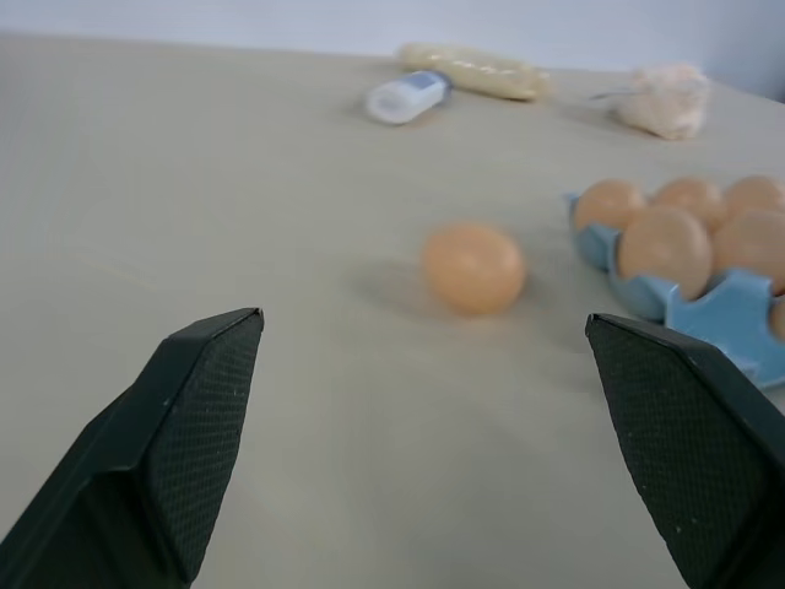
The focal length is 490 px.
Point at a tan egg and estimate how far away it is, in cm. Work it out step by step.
Location: (666, 244)
Opposite edges: (658, 277), (681, 210)
Size in pixels = √((681 - 658)² + (277 - 210)²) = 71 px
Actual size ≈ 3.3 cm
Depth = focal length × actual size / size in pixels = 490 × 3.3 / 71 = 22.8 cm
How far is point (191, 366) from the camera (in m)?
0.070
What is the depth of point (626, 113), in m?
0.530
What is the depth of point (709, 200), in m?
0.236
